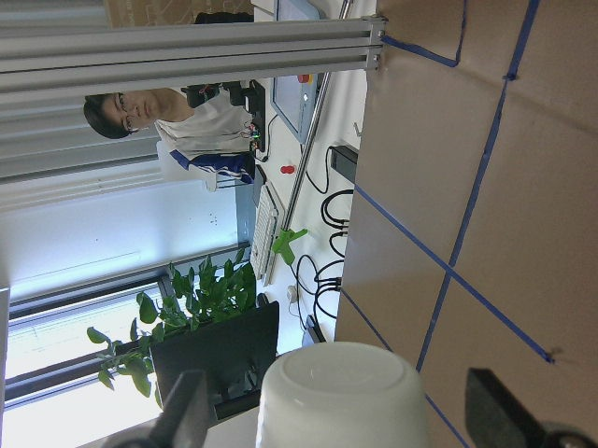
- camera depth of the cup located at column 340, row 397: 13.3 cm.
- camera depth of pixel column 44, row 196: 329.5 cm.
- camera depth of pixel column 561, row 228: 41.9 cm.
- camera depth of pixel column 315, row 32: 53.6 cm.
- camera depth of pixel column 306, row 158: 93.3 cm.
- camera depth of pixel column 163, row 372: 101.2 cm.
